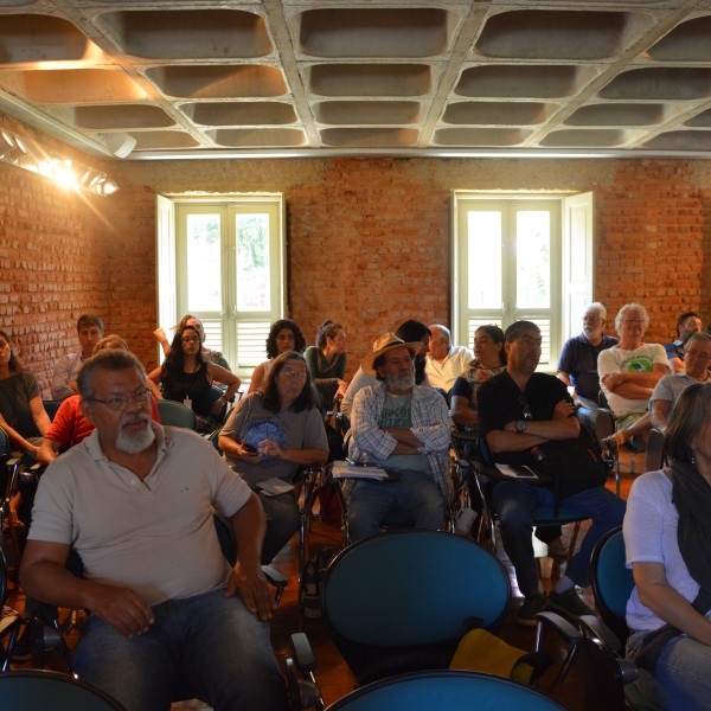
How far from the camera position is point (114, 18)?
4883 millimetres

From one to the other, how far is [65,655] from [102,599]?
0.33 metres

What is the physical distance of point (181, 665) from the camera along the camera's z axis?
231cm

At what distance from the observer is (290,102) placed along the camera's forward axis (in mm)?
6777

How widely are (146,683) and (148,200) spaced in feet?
25.7

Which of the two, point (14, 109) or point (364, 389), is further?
point (14, 109)

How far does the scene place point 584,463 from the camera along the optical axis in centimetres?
403

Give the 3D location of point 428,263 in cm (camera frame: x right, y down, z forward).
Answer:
(84, -106, 933)

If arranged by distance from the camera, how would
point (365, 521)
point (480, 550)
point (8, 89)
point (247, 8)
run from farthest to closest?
point (8, 89), point (247, 8), point (365, 521), point (480, 550)

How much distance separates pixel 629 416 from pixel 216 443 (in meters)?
3.37

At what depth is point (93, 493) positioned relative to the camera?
2410 mm

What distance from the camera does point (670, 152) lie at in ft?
29.5

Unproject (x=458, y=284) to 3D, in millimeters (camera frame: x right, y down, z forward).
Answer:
(1237, -851, 9719)

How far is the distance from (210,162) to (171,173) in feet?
1.53

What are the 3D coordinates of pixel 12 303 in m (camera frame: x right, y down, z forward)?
(-2.92, -0.44, 6.85)

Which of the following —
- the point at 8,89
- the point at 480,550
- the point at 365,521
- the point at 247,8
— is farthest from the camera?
the point at 8,89

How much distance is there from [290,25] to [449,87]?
181 cm

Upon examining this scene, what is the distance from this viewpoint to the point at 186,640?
233cm

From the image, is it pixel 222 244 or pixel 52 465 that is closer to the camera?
pixel 52 465

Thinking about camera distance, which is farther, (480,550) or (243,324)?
(243,324)

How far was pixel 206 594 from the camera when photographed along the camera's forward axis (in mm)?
2445

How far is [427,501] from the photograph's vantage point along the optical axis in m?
4.03

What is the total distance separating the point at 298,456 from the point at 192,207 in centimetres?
638
